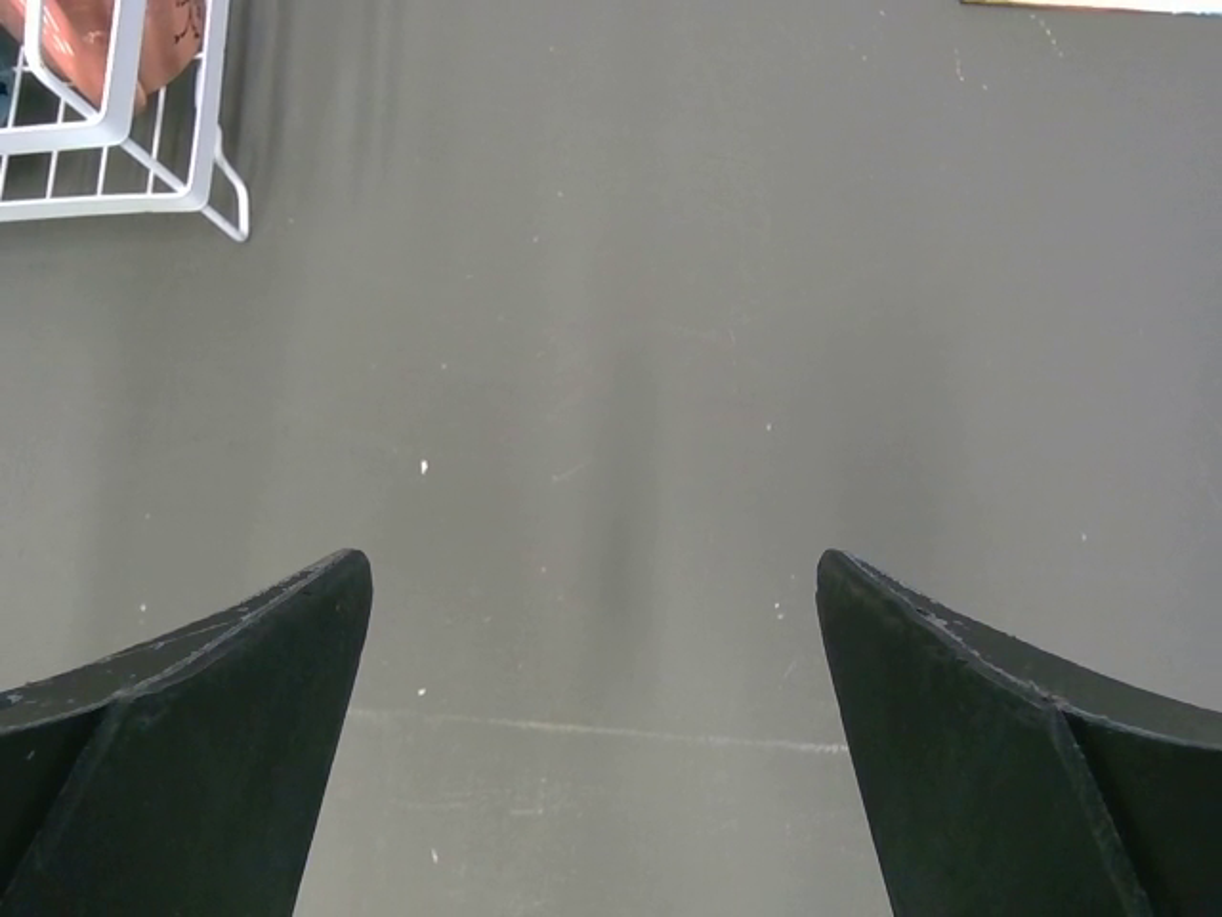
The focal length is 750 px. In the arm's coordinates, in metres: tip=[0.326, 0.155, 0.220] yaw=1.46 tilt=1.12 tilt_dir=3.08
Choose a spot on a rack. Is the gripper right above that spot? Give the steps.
Rack: at (48, 134)
Where the gripper would land: (642, 615)
Error right in the picture: about -0.232 m
Error up in the picture: about 0.184 m
Picture right, in the arm's axes = (cos(yaw), sin(yaw)) = (cos(1.46), sin(1.46)) = (0.111, 0.994)
Picture up, in the arm's axes = (-sin(yaw), cos(yaw)) = (-0.994, 0.111)
Move = error right * picture right + error up * picture up = -0.232 * (0.111, 0.994) + 0.184 * (-0.994, 0.111) = (-0.209, -0.210) m
New position = tip + move = (0.326, 0.155) + (-0.209, -0.210) = (0.117, -0.055) m
Length of the move = sqrt((-0.209)^2 + (-0.210)^2) = 0.296 m
Lined up (within 0.02 m)? 0.296 >= 0.02, so no
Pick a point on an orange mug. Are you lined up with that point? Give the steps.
Orange mug: at (163, 33)
Where the gripper would land: (642, 615)
Error right in the picture: about -0.225 m
Error up in the picture: about 0.272 m
Picture right, in the arm's axes = (cos(yaw), sin(yaw)) = (cos(1.46), sin(1.46)) = (0.111, 0.994)
Picture up, in the arm's axes = (-sin(yaw), cos(yaw)) = (-0.994, 0.111)
Move = error right * picture right + error up * picture up = -0.225 * (0.111, 0.994) + 0.272 * (-0.994, 0.111) = (-0.295, -0.193) m
New position = tip + move = (0.326, 0.155) + (-0.295, -0.193) = (0.031, -0.038) m
Length of the move = sqrt((-0.295)^2 + (-0.193)^2) = 0.353 m
Lined up (within 0.02 m)? 0.353 >= 0.02, so no
